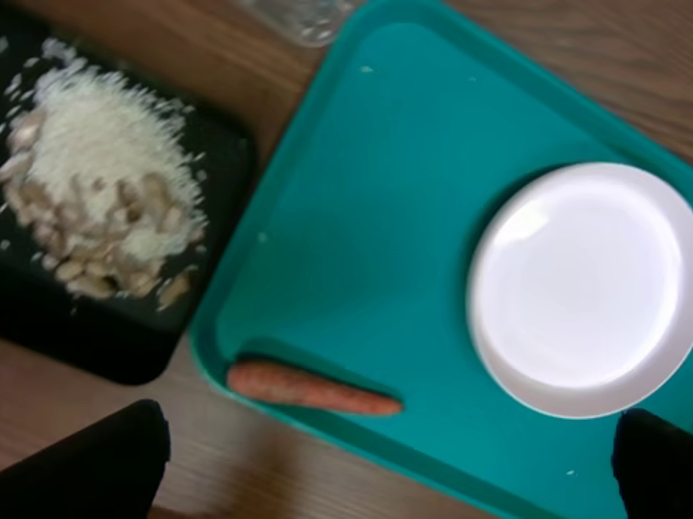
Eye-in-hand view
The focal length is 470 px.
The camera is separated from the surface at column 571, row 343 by 13.5 inches.
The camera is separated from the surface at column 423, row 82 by 12.3 inches.
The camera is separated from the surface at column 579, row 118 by 12.3 inches.
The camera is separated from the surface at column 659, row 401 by 14.1 inches.
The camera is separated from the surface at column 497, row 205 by 12.9 inches.
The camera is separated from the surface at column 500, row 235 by 12.9 inches.
